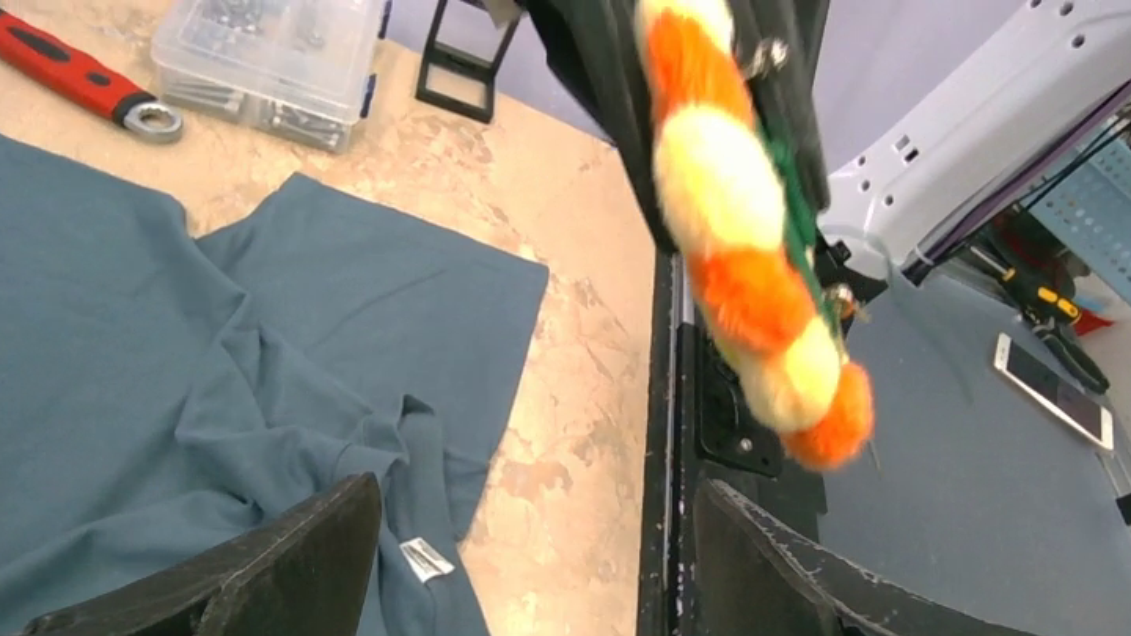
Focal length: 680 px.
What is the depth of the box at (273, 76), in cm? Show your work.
Actual size ≈ 14.6 cm
Endpoints: (157, 76), (374, 76)
Size in pixels = 374 − 157 = 217 px
Distance = focal length × actual size ÷ size in pixels = 680 × 14.6 ÷ 217 = 45.8 cm
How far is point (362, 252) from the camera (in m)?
0.468
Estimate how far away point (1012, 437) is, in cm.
67.7
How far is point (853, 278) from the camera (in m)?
0.427
